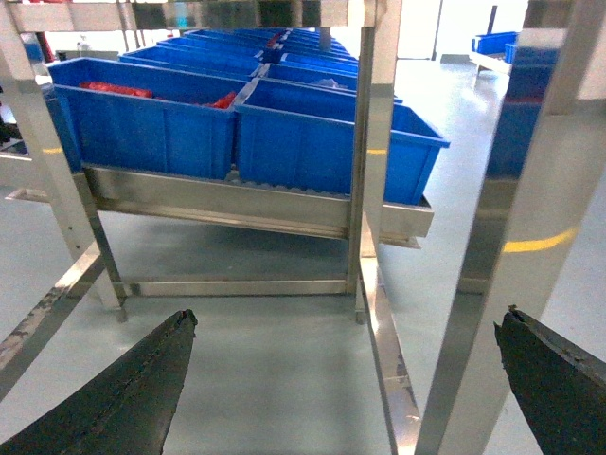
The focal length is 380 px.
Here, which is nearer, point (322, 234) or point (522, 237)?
point (522, 237)

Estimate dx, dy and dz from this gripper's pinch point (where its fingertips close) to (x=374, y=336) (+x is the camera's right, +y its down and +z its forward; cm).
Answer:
(9.5, 14.0, 51.3)

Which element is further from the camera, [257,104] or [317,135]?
[257,104]

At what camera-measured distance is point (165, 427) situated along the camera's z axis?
3.52 inches

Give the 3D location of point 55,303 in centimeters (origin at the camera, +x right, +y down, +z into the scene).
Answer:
(-45.0, 12.1, 66.8)

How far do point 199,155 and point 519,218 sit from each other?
77.6 centimetres

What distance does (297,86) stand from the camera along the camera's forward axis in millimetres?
1101

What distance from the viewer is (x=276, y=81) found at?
1107 millimetres

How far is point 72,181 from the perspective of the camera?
0.715 m

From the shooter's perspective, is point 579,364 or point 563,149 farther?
point 563,149

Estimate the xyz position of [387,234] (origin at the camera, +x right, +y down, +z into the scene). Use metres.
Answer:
(0.187, -0.002, 0.913)

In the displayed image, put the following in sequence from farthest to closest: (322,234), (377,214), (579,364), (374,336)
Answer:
(322,234) > (377,214) > (374,336) > (579,364)

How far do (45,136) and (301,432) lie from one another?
698 mm

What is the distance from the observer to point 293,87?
1105 millimetres

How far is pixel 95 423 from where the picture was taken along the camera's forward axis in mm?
66

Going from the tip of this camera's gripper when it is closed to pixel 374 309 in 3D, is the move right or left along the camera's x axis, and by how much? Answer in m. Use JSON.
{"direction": "right", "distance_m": 0.104}

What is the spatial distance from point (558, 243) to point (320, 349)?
699 millimetres

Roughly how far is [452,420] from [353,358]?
561 millimetres

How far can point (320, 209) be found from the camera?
0.878 meters

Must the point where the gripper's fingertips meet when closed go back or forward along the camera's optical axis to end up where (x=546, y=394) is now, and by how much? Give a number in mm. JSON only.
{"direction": "back", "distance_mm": 20}

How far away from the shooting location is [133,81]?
1.078 m

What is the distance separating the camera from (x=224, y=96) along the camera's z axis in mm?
1093

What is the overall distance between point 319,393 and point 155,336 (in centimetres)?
71.9

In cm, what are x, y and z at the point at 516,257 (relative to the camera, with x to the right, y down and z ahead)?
(10.7, 1.1, 19.7)

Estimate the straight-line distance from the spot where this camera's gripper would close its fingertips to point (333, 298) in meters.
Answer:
0.894

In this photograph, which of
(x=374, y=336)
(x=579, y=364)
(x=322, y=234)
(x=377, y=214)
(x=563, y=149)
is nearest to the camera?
(x=579, y=364)

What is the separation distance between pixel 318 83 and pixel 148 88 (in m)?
0.608
